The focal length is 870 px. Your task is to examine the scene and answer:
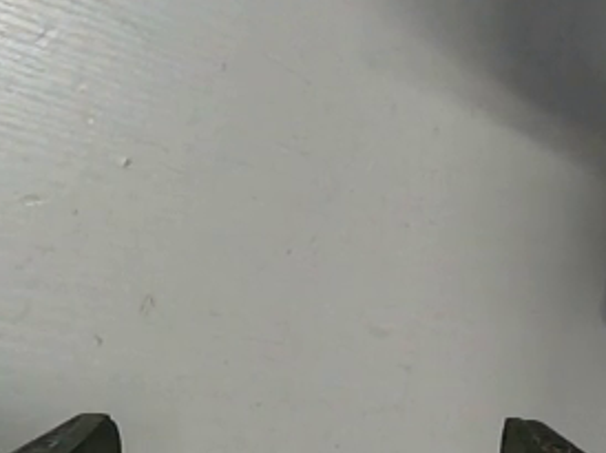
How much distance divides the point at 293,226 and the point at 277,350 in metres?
0.045

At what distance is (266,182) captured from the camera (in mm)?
303

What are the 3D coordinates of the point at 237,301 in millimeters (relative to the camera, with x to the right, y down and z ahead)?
(-22, 26, 302)

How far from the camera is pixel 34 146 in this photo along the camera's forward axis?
0.254 meters

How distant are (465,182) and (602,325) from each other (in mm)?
133

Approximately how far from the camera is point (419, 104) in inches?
13.51

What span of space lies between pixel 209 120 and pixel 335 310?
0.088m

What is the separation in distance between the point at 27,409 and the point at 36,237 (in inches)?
2.05

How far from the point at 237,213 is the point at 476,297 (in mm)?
130

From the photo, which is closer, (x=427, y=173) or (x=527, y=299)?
(x=427, y=173)

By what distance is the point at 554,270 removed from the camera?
0.407m

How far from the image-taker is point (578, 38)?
1.303 feet

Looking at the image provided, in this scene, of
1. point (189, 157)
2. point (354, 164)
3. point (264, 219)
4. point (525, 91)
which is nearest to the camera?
point (189, 157)

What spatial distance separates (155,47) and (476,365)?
0.200 m

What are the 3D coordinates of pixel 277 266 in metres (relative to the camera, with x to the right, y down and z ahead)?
(-0.009, 0.015, 0.310)

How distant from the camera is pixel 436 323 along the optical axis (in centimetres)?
36.3

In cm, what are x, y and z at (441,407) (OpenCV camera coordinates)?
(6.0, 7.9, 37.1)

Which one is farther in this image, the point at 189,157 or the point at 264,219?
the point at 264,219

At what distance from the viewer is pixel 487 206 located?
0.374 meters

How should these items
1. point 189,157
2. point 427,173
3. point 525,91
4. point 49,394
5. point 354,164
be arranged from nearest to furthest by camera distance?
point 49,394, point 189,157, point 354,164, point 427,173, point 525,91

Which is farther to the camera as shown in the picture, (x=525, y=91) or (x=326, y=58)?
(x=525, y=91)

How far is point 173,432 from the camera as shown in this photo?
0.954 ft

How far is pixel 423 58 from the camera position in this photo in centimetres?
34.2
